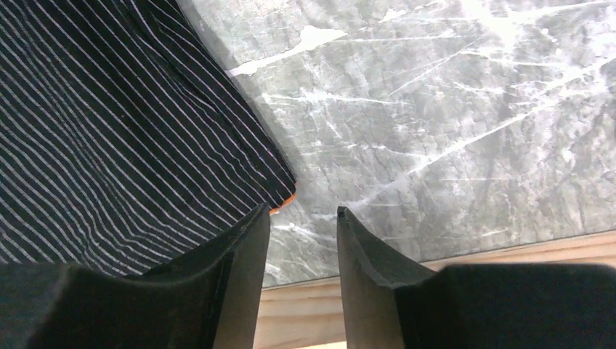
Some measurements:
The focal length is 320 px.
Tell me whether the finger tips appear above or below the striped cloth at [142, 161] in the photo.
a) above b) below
b
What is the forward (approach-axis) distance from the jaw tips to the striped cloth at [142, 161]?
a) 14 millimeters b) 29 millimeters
b
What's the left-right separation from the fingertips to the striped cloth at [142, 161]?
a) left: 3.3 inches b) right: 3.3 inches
a
